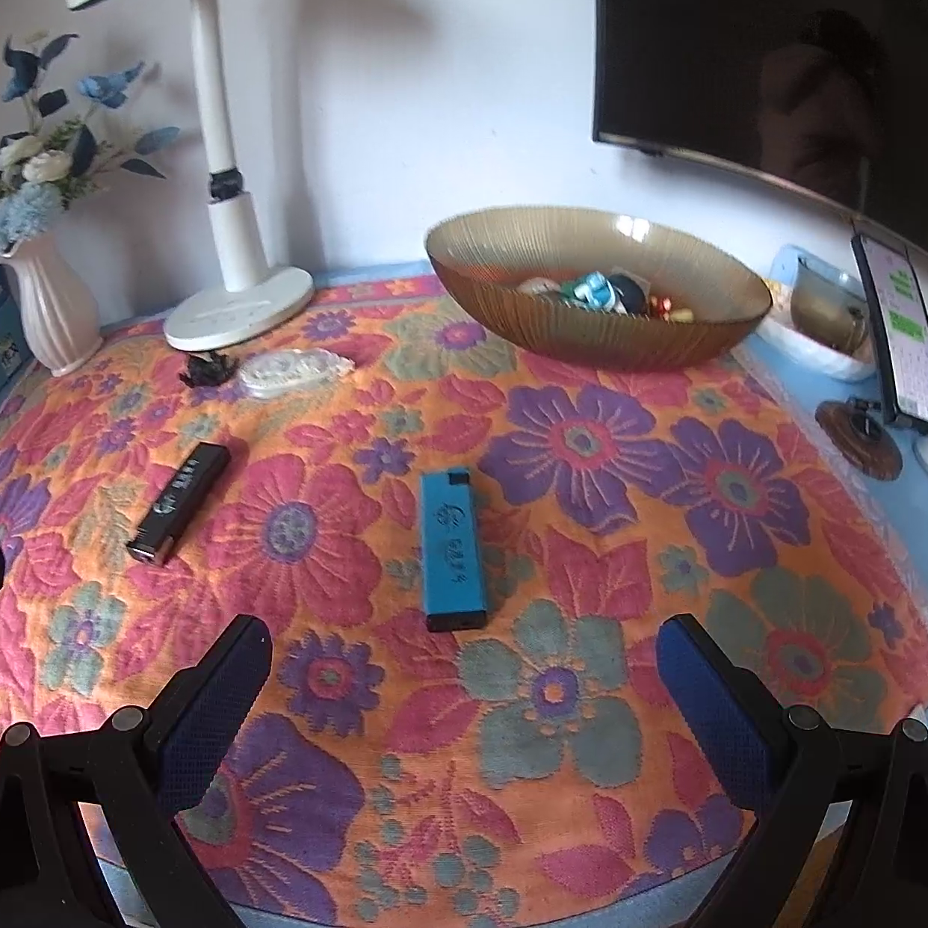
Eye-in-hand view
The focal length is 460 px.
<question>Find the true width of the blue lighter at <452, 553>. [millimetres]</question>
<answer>Around 24mm across.</answer>
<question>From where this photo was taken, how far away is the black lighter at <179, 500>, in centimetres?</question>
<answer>I'd estimate 21cm.</answer>
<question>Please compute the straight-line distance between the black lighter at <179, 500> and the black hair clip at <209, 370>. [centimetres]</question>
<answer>~14cm</answer>
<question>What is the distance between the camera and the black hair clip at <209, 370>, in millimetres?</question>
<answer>Roughly 301mm.</answer>
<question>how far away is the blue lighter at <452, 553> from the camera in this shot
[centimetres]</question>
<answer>Roughly 19cm.</answer>
